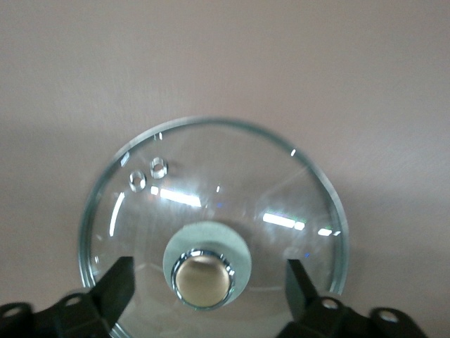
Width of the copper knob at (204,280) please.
Roughly 4.2 cm.

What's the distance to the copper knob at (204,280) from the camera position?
Roughly 18.4 cm.

